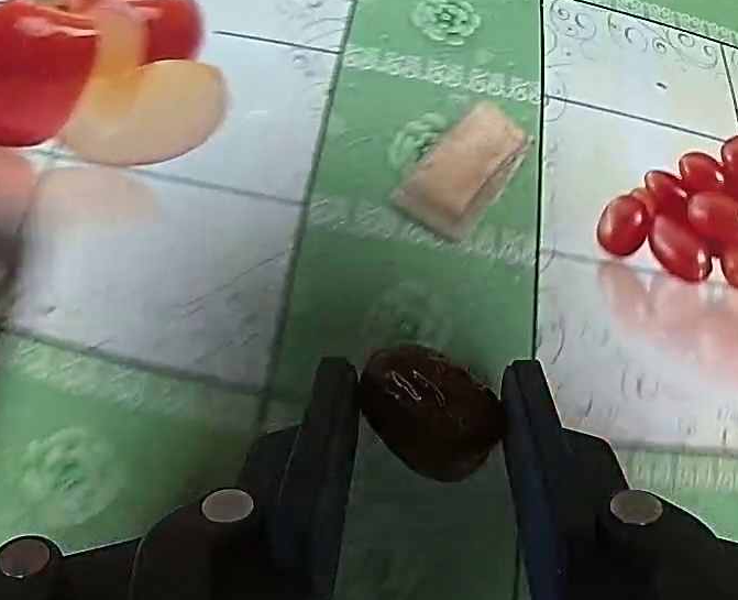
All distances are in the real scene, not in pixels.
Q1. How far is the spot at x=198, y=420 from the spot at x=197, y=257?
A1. 38 mm

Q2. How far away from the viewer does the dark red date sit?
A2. 116 mm

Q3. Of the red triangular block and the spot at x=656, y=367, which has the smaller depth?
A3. not found

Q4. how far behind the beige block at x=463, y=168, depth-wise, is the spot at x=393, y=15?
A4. 44 mm

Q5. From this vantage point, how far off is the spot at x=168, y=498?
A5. 136 mm

